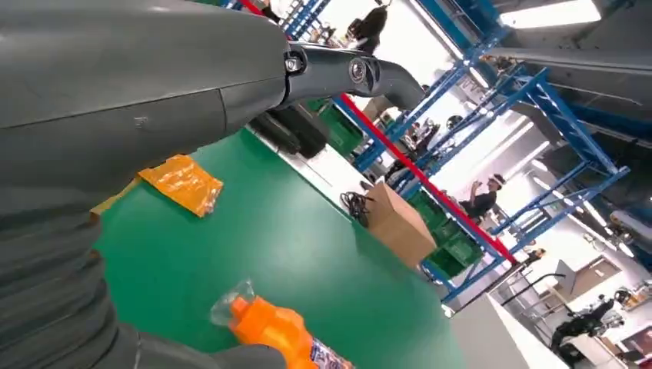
The nearer to the camera, of the point at x=240, y=314 and the point at x=254, y=277, is the point at x=240, y=314.
